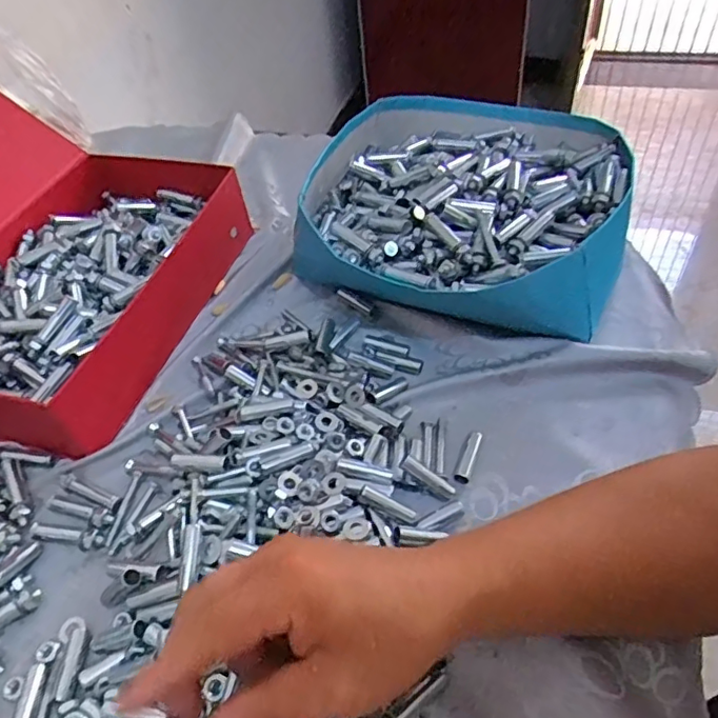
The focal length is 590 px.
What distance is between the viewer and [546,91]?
224.3cm

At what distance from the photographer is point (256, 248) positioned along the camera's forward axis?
0.623 meters

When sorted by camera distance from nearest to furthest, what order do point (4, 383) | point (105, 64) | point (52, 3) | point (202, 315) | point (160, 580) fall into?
point (160, 580)
point (4, 383)
point (202, 315)
point (52, 3)
point (105, 64)

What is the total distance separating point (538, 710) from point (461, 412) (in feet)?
0.662

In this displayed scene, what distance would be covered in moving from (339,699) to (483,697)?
0.386 feet

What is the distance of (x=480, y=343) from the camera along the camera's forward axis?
1.625 ft

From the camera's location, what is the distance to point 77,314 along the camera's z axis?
18.58 inches

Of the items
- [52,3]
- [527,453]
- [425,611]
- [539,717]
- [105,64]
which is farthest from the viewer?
[105,64]

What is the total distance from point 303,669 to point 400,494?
0.182 m

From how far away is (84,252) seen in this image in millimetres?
532

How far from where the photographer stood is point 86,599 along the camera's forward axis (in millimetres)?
383

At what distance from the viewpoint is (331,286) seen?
21.89 inches

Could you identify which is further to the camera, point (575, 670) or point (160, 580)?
point (160, 580)

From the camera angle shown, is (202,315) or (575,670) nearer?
(575,670)

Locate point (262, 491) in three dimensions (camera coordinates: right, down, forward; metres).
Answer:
(-0.064, 0.088, 0.394)

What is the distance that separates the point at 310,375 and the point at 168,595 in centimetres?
18.7

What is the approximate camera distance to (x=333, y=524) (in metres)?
0.378

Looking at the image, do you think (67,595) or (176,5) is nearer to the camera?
(67,595)

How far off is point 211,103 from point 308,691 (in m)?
1.648

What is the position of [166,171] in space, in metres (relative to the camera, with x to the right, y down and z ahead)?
(-0.195, -0.191, 0.600)

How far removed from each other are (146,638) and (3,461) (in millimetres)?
201

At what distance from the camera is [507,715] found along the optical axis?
1.051ft

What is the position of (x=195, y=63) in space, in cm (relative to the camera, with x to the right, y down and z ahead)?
(-40.3, -72.7, 145.4)
